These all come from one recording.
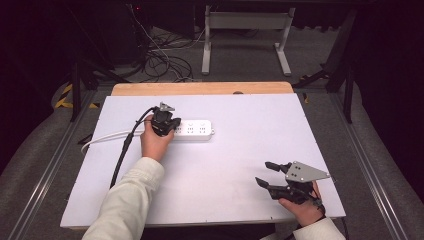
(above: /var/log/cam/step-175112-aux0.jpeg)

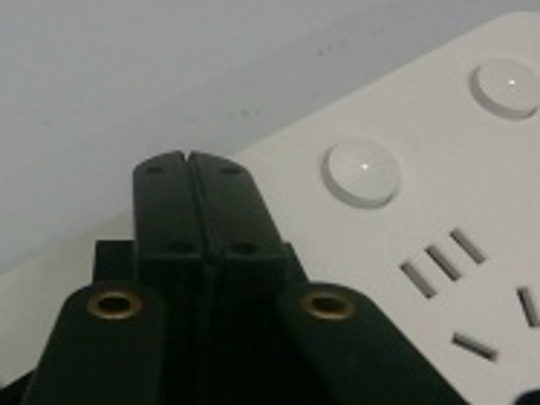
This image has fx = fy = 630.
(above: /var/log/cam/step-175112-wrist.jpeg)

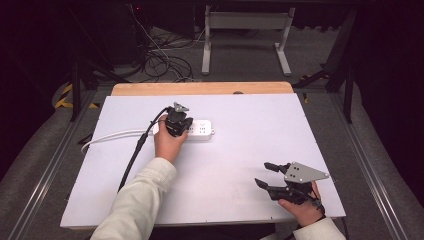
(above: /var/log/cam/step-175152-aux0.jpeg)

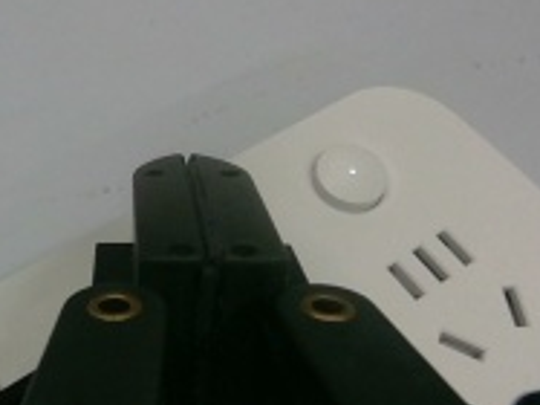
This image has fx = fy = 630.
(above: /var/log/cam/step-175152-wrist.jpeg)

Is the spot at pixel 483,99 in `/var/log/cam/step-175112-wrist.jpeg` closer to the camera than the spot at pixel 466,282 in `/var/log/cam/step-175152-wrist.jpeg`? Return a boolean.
False
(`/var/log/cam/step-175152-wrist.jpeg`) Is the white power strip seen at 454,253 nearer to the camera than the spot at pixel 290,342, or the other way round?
The spot at pixel 290,342.
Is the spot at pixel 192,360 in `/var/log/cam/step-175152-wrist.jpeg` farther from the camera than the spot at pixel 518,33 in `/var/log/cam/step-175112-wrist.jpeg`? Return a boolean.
False
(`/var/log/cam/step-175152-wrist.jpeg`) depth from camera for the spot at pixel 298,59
Approx. 19.4 cm.
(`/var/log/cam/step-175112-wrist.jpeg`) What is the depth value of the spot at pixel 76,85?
Approx. 16.7 cm.
